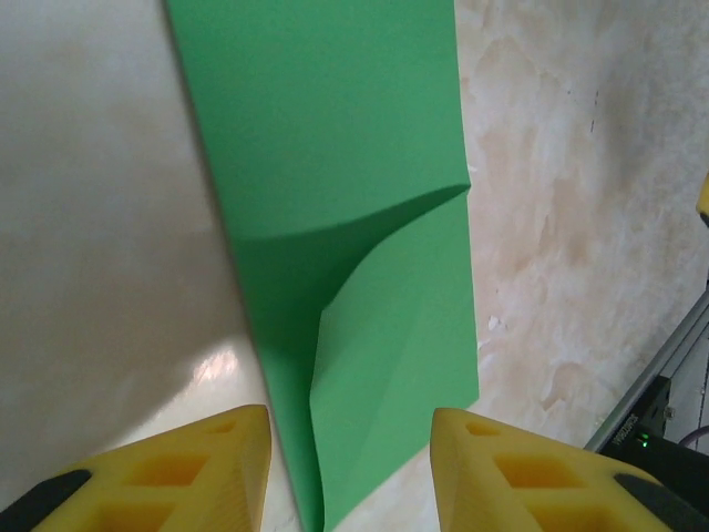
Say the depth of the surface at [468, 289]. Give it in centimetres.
17.5 cm.
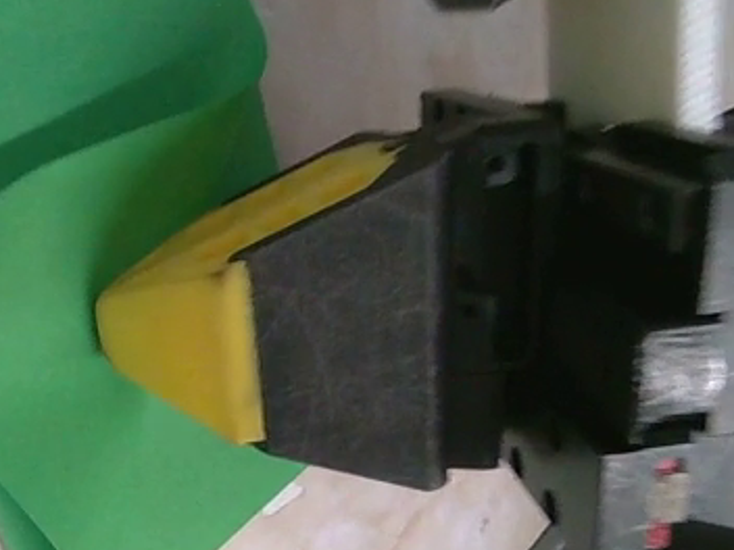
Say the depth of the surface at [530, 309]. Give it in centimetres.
14.8 cm.
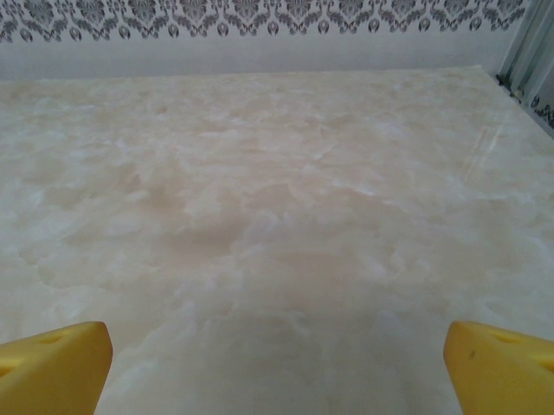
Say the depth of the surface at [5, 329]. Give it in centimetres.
19.0 cm.
